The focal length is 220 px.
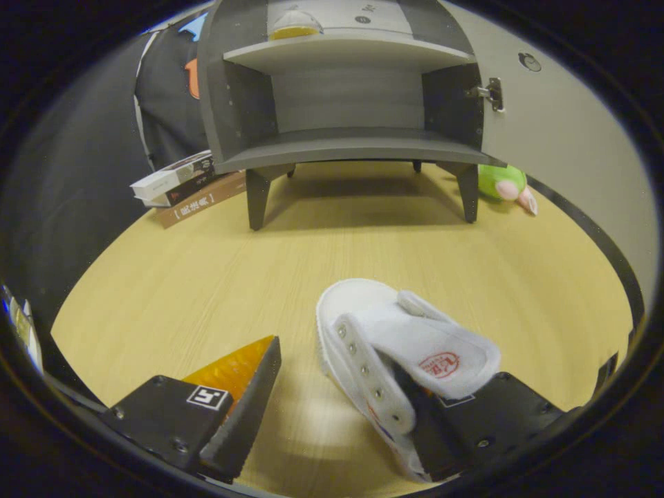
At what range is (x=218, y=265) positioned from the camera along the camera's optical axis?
0.907 feet

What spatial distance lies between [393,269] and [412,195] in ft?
0.852

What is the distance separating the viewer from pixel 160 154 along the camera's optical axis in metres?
0.651

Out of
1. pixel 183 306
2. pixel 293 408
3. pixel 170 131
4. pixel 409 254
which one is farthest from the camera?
pixel 170 131

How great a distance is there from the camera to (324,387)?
0.458ft

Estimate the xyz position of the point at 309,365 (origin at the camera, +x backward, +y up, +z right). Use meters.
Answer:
(-0.157, -0.108, -0.018)

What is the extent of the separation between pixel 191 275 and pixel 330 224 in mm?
228

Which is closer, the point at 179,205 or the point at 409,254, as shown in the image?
the point at 409,254

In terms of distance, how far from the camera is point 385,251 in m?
0.284

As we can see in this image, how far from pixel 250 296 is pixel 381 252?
0.173m

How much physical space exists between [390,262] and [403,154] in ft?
0.527

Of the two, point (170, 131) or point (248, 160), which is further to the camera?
point (170, 131)

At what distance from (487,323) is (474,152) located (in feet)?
0.873

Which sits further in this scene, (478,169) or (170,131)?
(170,131)

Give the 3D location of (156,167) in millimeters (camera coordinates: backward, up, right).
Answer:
(-664, 410, -748)

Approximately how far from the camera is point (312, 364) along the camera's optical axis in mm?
157

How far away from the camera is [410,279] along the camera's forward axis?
237 millimetres

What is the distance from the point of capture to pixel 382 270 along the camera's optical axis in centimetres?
25.4

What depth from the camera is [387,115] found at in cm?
43.4

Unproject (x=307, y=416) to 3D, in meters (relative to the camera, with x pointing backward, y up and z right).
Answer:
(-0.117, -0.142, -0.017)

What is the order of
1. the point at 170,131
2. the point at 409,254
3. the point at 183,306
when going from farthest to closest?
1. the point at 170,131
2. the point at 409,254
3. the point at 183,306

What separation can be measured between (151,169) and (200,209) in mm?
567

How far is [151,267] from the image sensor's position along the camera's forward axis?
276mm
